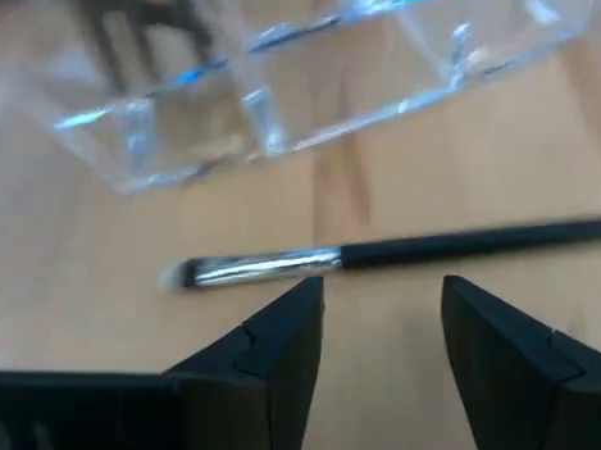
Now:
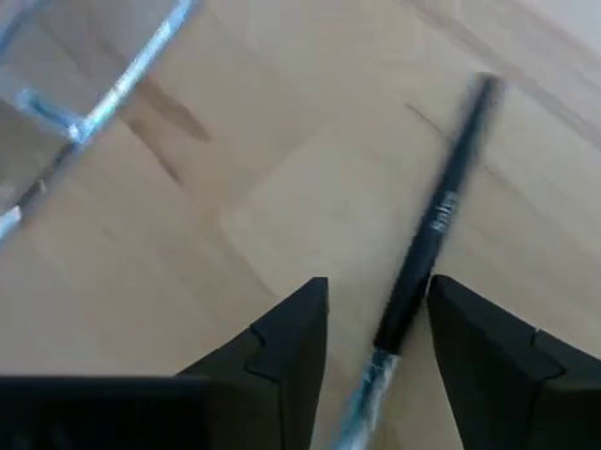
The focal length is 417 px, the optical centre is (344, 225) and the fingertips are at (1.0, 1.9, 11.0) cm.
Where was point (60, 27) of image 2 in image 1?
[322, 59]
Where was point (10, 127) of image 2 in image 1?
[234, 108]
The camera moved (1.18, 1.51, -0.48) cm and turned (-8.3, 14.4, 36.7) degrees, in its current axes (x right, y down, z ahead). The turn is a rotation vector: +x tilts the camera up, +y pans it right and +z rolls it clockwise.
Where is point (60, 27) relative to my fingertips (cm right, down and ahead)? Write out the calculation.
Same point in image 1: (322, 59)
Lens distortion: small
Without the rotation = (322, 59) rotated by (8.3, -14.4, -36.7) degrees = (82, 61)
Shift in y = 61 - 27 = 34 px
Pixels from centre = 61 - 225 = -164 px
Depth = (focal length * move down - pixels from centre * move ahead) / shift = (417 * 1.51 - (-164) * (-0.48)) / 34 = (629.67 - 78.72) / 34 = 550.95 / 34 = 16.2 cm
Right of the camera ≈ -11.2 cm
Down from the camera ≈ -7.8 cm
From the fingertips = (right, down, depth) - fingertips = (-11.2, -7.8, 16.2) - (1.0, 1.9, 11.0) = (-12.2, -9.7, 5.2) cm
Would the fingertips close on that exact spot? no
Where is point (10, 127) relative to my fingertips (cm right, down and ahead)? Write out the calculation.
Same point in image 1: (234, 108)
Lens distortion: small
Without the rotation = (234, 108) rotated by (8.3, -14.4, -36.7) degrees = (31, 167)
Shift in y = 167 - 127 = 40 px
Pixels from centre = 167 - 225 = -58 px
Depth = (focal length * move down - pixels from centre * move ahead) / shift = (417 * 1.51 - (-58) * (-0.48)) / 40 = (629.67 - 27.84) / 40 = 601.83 / 40 = 15.0 cm
Right of the camera ≈ -12.2 cm
Down from the camera ≈ -3.6 cm
From the fingertips = (right, down, depth) - fingertips = (-12.2, -3.6, 15.0) - (1.0, 1.9, 11.0) = (-13.2, -5.5, 4.0) cm
Would the fingertips close on that exact spot? no
